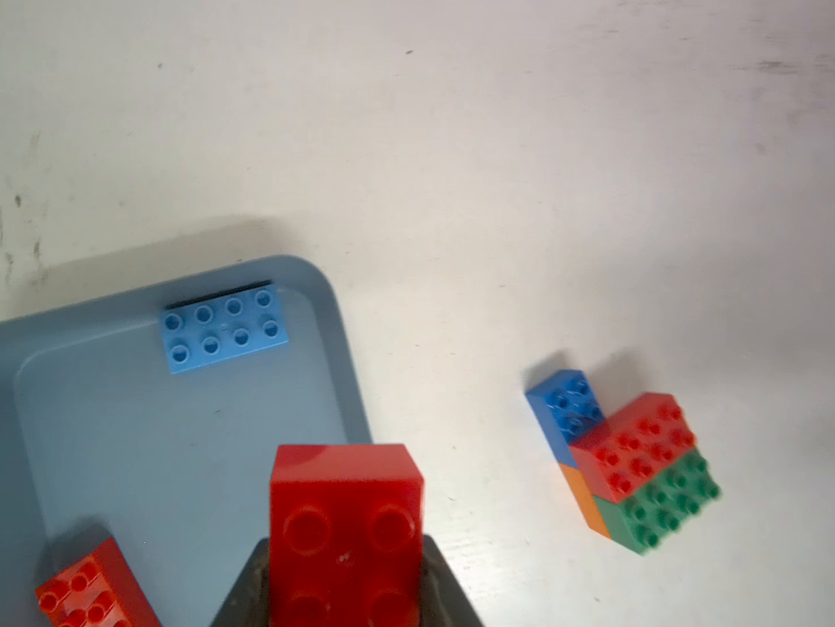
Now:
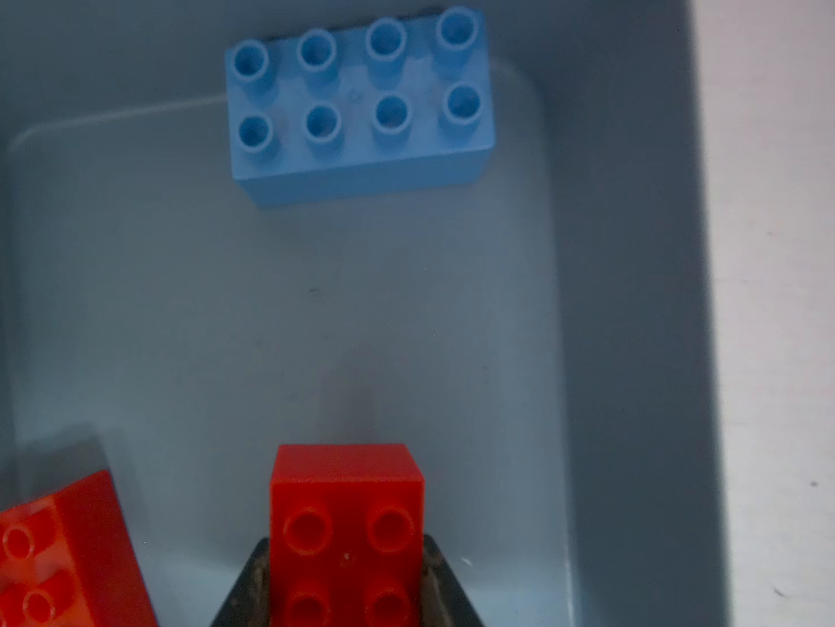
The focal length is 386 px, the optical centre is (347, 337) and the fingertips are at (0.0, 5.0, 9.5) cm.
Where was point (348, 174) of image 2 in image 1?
[225, 361]
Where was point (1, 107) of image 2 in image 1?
[15, 353]
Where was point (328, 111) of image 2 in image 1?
[213, 341]
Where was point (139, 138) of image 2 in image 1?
[106, 352]
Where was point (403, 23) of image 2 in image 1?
[240, 296]
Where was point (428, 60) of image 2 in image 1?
[253, 312]
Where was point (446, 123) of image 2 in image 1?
[265, 338]
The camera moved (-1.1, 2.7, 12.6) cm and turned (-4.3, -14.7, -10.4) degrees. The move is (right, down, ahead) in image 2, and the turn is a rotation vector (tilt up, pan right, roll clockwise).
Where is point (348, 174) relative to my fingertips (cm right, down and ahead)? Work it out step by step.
Match in image 1: (225, 361)
Lens distortion: small, but non-square pixels can throw off triangulation
Depth ≈ 9.6 cm
Right of the camera ≈ 0.0 cm
Down from the camera ≈ -3.8 cm
Offset = (right, down, depth) - fingertips = (0.0, -3.8, 9.6) - (0.0, 5.0, 9.5) = (0.0, -8.8, 0.1) cm
Between the fingers? no
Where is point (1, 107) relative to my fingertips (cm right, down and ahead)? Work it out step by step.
Match in image 1: (15, 353)
Lens distortion: small, but non-square pixels can throw off triangulation
Depth ≈ 11.3 cm
Right of the camera ≈ -10.2 cm
Down from the camera ≈ -6.3 cm
Offset = (right, down, depth) - fingertips = (-10.2, -6.3, 11.3) - (0.0, 5.0, 9.5) = (-10.2, -11.3, 1.8) cm
Between the fingers? no
